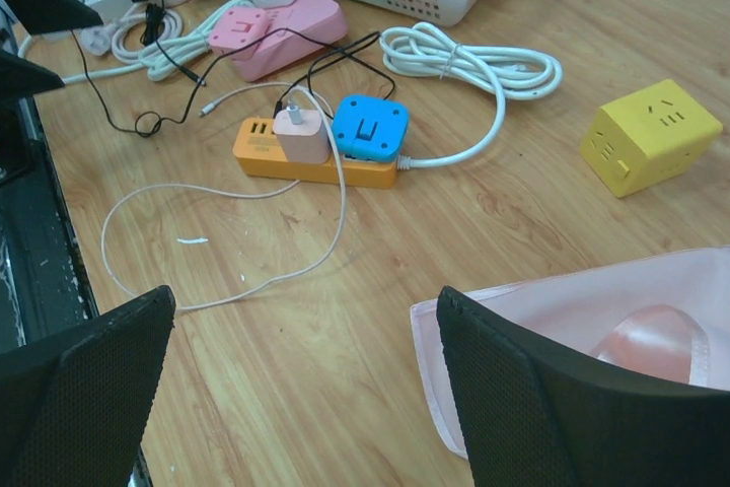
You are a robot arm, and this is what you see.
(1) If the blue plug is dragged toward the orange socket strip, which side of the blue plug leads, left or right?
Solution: left
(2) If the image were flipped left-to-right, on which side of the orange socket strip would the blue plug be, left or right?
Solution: left
